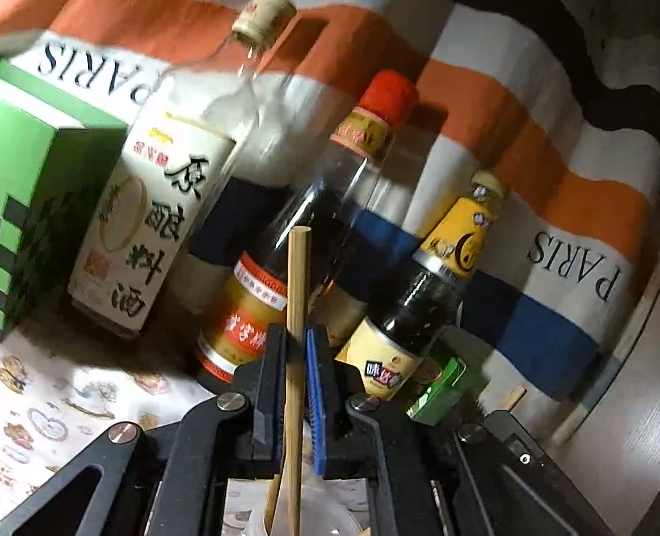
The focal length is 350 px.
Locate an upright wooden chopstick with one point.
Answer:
[296,295]

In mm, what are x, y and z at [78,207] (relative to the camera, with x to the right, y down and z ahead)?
(-155, -35, 172)

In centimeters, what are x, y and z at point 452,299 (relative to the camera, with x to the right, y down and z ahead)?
(9.1, 2.4, 24.8)

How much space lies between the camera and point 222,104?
0.183 m

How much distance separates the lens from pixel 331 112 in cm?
21.4

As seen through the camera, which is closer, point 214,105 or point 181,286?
point 214,105

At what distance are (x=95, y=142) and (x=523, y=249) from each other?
14.64 inches

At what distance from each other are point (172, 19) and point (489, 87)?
0.837 ft

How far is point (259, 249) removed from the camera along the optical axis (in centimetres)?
21.9

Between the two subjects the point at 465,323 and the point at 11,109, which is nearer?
the point at 11,109

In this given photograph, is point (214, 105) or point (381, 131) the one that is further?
point (381, 131)

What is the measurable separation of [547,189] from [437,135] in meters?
0.148

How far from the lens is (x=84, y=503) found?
0.142 feet

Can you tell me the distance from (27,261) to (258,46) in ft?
0.598

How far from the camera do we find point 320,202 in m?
0.216

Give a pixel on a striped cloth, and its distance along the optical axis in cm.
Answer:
(492, 119), 23.1 cm

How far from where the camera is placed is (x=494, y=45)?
21.5 centimetres

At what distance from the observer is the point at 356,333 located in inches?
10.55

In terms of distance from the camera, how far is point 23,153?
0.333ft
